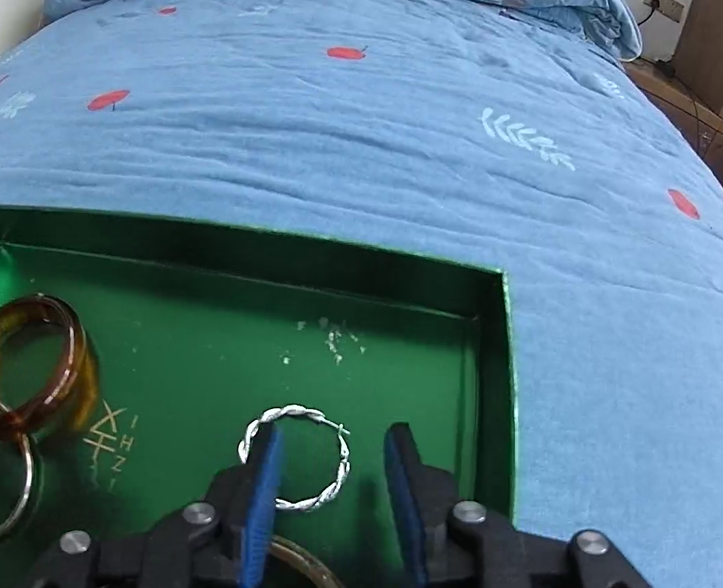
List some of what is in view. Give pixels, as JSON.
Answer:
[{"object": "twisted silver ring", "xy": [333, 485]}]

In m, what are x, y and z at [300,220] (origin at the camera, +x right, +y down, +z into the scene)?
(-0.033, -0.041, 0.227)

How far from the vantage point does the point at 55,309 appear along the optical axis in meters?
0.15

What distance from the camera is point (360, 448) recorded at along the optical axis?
5.81 inches

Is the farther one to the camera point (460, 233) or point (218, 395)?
point (460, 233)

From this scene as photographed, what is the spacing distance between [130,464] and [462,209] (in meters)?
0.22

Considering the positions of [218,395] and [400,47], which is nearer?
[218,395]

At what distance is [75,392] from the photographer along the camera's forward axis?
0.447 feet

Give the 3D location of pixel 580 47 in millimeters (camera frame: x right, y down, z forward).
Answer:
(458, -514, 667)

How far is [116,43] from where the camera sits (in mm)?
449

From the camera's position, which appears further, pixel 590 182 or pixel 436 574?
pixel 590 182

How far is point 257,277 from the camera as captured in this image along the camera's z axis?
187 mm

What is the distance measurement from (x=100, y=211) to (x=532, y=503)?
23.0 cm

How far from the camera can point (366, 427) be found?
153mm

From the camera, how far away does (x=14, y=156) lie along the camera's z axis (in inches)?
10.21

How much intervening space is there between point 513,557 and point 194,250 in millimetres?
172

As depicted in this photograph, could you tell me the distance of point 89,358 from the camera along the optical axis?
0.493 ft

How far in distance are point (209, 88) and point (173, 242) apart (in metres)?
0.23
